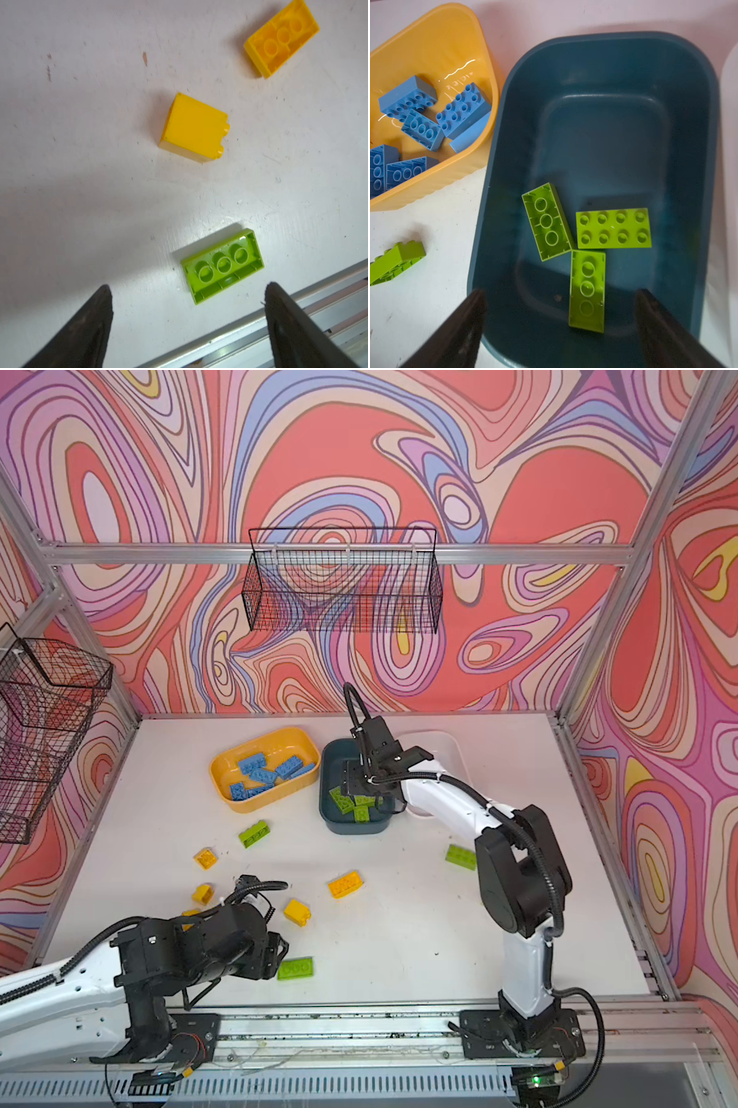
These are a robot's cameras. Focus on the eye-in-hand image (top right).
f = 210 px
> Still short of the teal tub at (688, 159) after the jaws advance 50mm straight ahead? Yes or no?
yes
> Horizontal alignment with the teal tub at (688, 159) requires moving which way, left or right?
right
